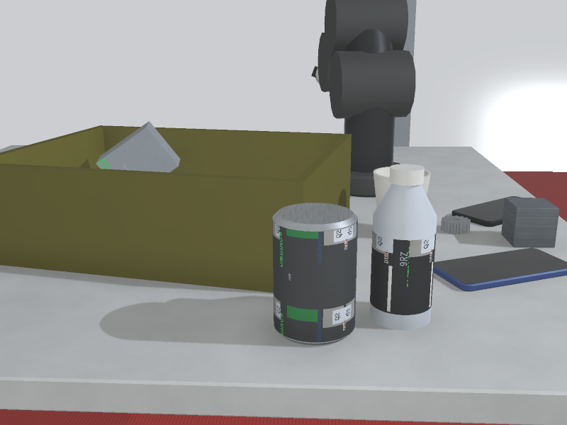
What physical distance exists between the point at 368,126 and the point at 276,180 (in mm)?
434

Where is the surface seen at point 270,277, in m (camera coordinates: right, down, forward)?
(-0.014, 0.067, 0.644)

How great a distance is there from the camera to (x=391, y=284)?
55.6cm

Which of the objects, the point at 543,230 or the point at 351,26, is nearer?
the point at 543,230

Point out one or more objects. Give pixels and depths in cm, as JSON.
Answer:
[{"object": "cube", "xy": [529, 222], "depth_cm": 76.5}, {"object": "can", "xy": [315, 272], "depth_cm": 51.5}]

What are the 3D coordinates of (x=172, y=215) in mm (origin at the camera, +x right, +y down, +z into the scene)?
(-117, 3, 653)

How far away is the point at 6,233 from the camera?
71.6 centimetres

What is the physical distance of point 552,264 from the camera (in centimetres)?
69.6

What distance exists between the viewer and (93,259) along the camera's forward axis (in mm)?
695

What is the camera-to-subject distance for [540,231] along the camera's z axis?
768 mm

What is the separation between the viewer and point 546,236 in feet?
2.52

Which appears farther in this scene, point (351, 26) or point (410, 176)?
point (351, 26)

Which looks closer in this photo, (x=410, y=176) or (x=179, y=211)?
(x=410, y=176)

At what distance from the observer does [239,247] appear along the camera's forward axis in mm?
643

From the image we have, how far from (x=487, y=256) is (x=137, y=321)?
1.325 ft

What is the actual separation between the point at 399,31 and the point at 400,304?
23.50 inches

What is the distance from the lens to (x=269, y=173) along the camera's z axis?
3.020 ft

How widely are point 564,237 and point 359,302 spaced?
351mm
